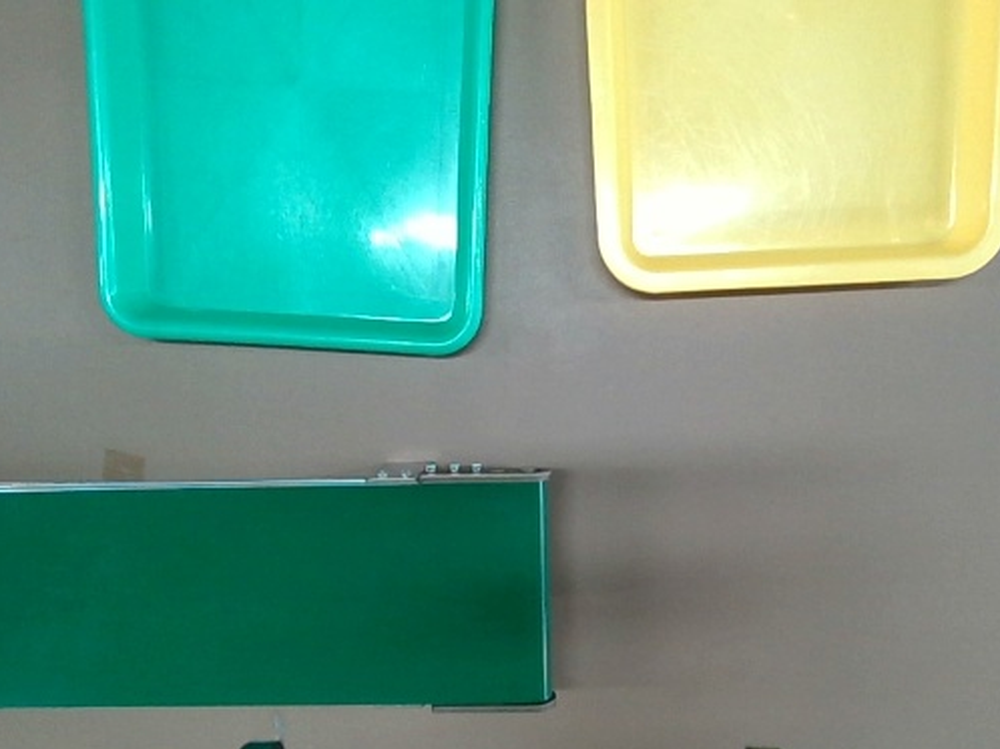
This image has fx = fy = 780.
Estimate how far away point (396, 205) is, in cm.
52.1
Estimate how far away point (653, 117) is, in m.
0.509
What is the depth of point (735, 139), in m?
0.511
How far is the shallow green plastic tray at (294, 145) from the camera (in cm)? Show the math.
Physical size ~ 25.3 cm
Opposite edges: (95, 177), (484, 177)
Size in the image = 484 - 95 = 389 px
Distance = focal length * physical size / size in the image = 780 * 25.3 / 389 = 50.7 cm
